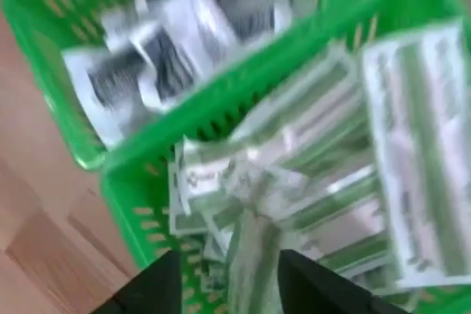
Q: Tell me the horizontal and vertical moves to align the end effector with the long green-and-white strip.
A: 71 mm right and 28 mm up
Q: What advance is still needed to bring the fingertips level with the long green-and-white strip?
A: 26 mm
